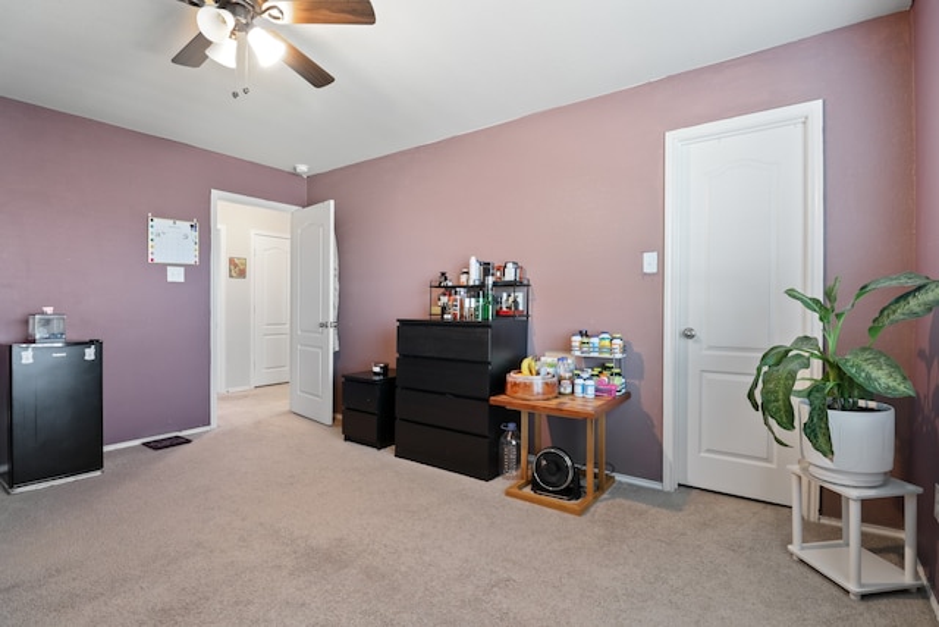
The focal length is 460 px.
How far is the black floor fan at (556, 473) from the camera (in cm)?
256.6
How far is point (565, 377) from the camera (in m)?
2.812
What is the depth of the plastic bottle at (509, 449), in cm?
299.0
